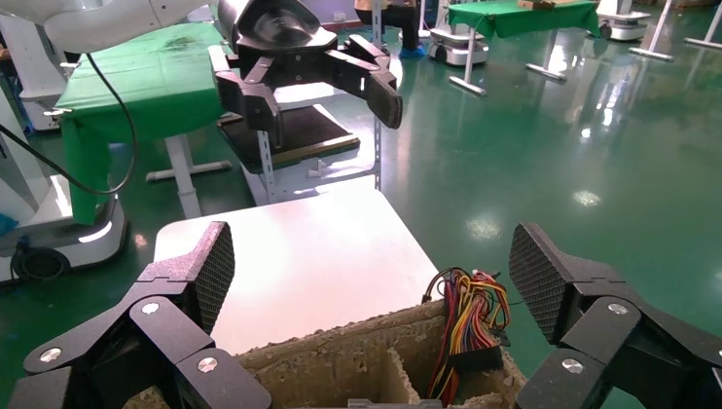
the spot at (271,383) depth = 0.44 meters
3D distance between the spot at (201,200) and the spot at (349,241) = 1.64 meters
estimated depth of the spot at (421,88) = 4.08 meters
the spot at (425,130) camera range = 3.22 meters
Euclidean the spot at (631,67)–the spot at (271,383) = 5.31 meters
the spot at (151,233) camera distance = 2.12 meters
